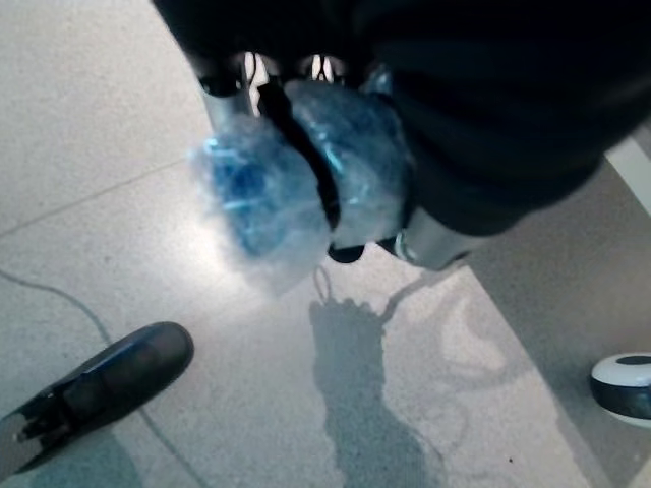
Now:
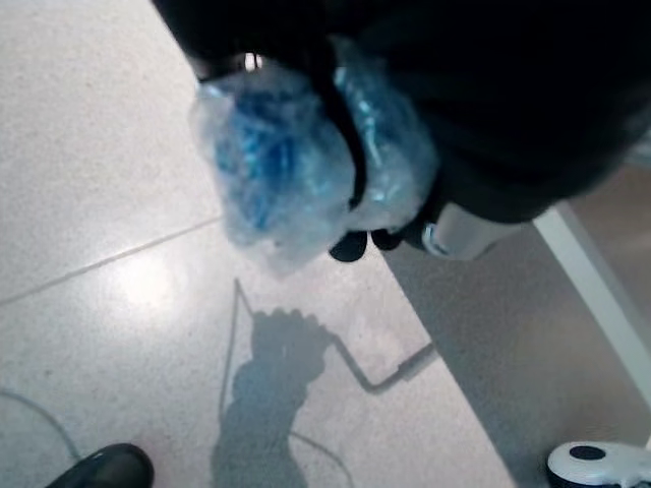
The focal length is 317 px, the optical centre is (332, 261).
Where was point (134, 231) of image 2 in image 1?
[168, 147]
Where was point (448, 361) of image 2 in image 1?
[474, 268]
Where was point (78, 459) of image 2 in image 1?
[132, 327]
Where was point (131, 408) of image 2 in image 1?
[172, 291]
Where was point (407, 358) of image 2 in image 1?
hidden
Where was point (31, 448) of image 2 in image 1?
[95, 318]
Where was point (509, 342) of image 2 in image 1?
[548, 251]
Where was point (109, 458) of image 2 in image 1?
[154, 325]
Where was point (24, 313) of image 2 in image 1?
[86, 214]
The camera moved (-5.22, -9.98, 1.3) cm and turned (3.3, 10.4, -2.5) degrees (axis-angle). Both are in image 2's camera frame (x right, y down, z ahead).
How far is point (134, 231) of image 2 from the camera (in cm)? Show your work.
In image 1: (168, 147)
Lens distortion: small
With the camera's turn undone = (168, 147) rotated by (-3.3, -10.4, 2.5) degrees = (97, 146)
Shift in y = 146 - 231 = -85 px
Pixels from centre = 146 - 261 = -115 px
Depth = (focal length * move down - pixels from centre * move ahead) / shift = (317 * (-9.98) - (-115) * 1.3) / (-85) = (-3163.66 - (-149.5)) / (-85) = -3014.16 / (-85) = 35.5 cm
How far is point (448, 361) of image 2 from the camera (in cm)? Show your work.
In image 1: (474, 268)
Lens distortion: small
With the camera's turn undone = (474, 268) rotated by (-3.3, -10.4, 2.5) degrees = (409, 290)
Shift in y = 290 - 361 = -71 px
Pixels from centre = 290 - 261 = 29 px
Depth = (focal length * move down - pixels from centre * move ahead) / shift = (317 * (-9.98) - 29 * 1.3) / (-71) = (-3163.66 - 37.7) / (-71) = -3201.36 / (-71) = 45.1 cm
